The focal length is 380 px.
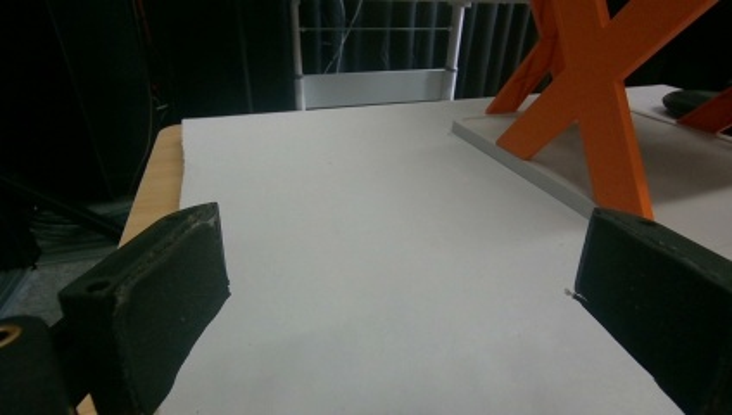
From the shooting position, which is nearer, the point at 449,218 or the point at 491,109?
the point at 449,218

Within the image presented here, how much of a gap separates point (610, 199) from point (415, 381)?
175mm

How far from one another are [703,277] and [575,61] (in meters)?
0.220

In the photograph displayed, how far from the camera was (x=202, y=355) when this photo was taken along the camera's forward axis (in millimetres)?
154

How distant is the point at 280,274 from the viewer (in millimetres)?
198

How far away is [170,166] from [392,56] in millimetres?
1678

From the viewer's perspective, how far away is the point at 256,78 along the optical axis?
153.1cm

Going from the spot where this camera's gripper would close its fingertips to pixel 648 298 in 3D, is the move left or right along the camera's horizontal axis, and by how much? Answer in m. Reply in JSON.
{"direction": "right", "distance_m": 0.048}

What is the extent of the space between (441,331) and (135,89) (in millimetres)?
1397

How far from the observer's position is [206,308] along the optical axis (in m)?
0.081

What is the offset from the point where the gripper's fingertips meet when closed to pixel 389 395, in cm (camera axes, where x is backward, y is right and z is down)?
(-2.8, -0.1, 6.3)

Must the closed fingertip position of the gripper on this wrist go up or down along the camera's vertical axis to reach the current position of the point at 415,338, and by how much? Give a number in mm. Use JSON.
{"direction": "down", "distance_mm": 49}

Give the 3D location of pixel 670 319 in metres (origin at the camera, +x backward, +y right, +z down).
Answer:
(-0.071, 0.058, 0.021)

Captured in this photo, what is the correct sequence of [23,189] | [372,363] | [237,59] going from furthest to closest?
[237,59] > [23,189] > [372,363]

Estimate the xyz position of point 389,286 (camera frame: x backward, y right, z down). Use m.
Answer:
(-0.192, 0.012, 0.040)

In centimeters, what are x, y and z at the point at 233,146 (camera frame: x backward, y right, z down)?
(-35.2, -12.4, -5.8)

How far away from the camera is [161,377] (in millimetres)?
65

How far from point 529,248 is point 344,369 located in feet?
0.439

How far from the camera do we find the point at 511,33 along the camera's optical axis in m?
2.033

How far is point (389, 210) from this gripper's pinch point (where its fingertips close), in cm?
14.3

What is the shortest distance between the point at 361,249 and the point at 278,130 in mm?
217

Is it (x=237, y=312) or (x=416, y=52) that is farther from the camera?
(x=416, y=52)

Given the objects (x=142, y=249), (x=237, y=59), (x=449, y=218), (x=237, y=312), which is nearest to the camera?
(x=142, y=249)

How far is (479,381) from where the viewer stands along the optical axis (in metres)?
0.147

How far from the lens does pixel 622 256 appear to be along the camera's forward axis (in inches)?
3.22

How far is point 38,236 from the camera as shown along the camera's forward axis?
1227 millimetres
